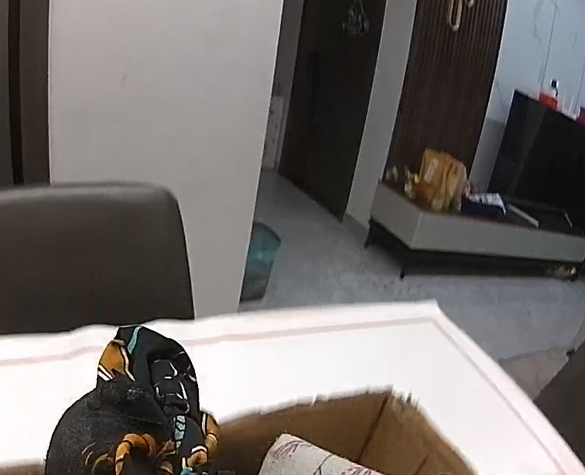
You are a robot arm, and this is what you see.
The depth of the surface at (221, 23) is 1.16 m.
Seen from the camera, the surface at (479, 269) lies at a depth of 2.79 m.
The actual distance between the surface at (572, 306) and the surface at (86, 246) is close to 3.28 m.
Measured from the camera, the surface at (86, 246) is 0.49 m away.
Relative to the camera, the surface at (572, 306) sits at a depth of 2.90 m.
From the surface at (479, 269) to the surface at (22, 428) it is 2.84 m.
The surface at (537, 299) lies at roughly 2.80 m from the camera.
